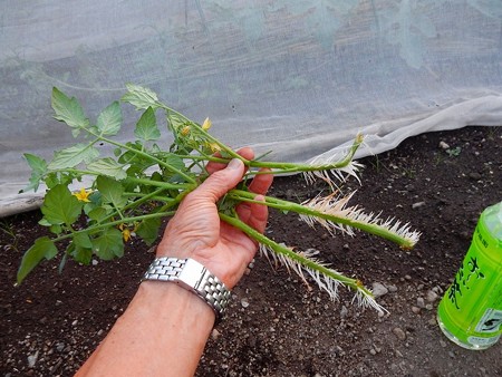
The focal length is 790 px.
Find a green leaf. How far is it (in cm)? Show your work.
Position in the image: (74, 156)
Edge pixels: (49, 164), (97, 150)
Apparent size = sqrt((97 - 49)**2 + (164 - 150)**2) = 50 px
True size ~ 3.9 cm
Depth = focal length * true size / apparent size = 790 * 3.9 / 50 = 61.6 cm
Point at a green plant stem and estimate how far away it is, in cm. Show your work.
Position in the image: (321, 214)
Edge pixels: (230, 192), (411, 243)
Apparent size = sqrt((411 - 230)**2 + (243 - 192)**2) = 188 px
True size ~ 15.4 cm
Depth = focal length * true size / apparent size = 790 * 15.4 / 188 = 64.7 cm
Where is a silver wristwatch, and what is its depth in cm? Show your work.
Position in the image: (191, 280)
Edge pixels: (153, 261), (229, 299)
Apparent size = sqrt((229 - 153)**2 + (299 - 261)**2) = 85 px
True size ~ 6.4 cm
Depth = focal length * true size / apparent size = 790 * 6.4 / 85 = 59.5 cm
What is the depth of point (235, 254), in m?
0.663
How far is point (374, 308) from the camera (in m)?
0.772
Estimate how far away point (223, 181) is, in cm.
63.8
